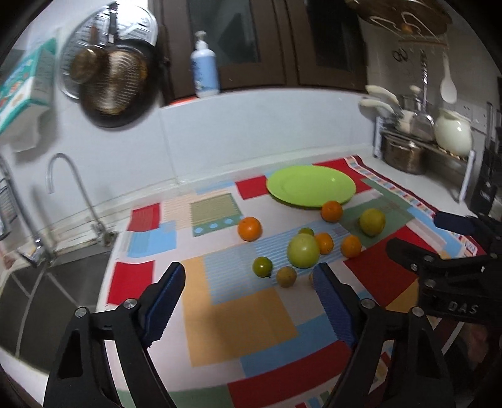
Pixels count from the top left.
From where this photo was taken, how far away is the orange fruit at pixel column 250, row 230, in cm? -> 31.4 centimeters
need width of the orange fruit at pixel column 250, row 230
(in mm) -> 41 millimeters
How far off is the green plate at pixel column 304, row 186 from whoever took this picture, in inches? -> 18.2 inches
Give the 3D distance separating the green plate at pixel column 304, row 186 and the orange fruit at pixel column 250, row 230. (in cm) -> 22.2 centimeters
